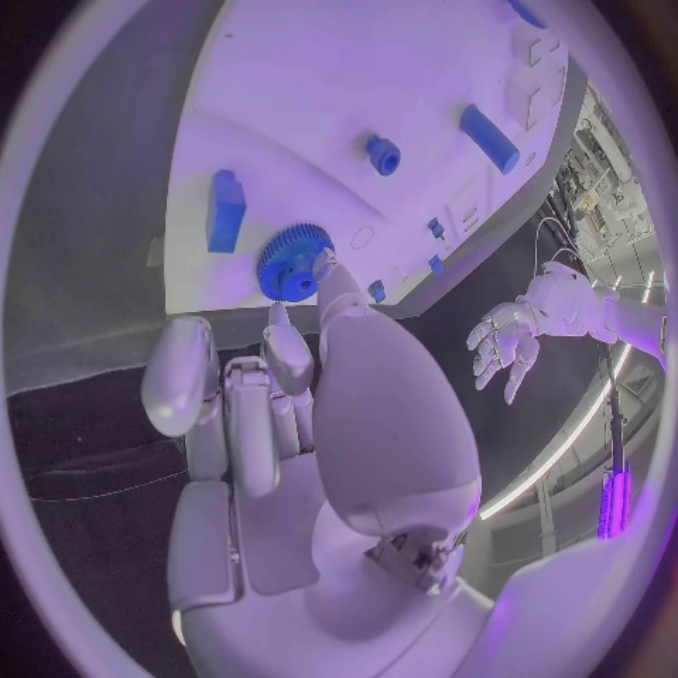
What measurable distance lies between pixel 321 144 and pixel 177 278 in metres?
0.105

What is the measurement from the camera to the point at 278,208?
0.099 metres

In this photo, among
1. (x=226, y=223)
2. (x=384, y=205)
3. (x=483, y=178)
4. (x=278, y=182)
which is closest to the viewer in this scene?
(x=226, y=223)

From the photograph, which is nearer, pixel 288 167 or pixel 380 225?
pixel 288 167

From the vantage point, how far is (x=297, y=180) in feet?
0.293

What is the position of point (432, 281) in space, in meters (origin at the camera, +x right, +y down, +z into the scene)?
(0.238, -0.109, 0.408)

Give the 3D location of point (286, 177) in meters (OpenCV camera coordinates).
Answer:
(-0.025, -0.068, 0.085)

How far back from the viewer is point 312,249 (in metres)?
0.121

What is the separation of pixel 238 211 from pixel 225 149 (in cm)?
2.8

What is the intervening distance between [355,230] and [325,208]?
1.56 inches

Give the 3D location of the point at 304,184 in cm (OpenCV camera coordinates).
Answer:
(-1.6, -7.0, 9.3)

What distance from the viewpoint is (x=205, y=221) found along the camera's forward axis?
0.080m

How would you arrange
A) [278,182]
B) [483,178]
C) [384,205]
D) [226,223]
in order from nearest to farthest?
[226,223] → [278,182] → [384,205] → [483,178]

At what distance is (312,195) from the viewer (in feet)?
0.335

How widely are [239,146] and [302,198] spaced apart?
4.6 cm

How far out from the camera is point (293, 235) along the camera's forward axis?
4.39 inches

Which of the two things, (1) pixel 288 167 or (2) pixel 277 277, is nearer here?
(1) pixel 288 167

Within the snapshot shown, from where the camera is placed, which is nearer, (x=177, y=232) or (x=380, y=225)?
(x=177, y=232)

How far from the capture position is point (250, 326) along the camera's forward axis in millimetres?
195

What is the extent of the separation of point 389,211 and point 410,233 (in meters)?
0.079

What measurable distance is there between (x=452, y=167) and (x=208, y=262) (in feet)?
0.607

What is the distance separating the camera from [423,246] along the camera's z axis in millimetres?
226

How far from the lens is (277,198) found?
0.305ft
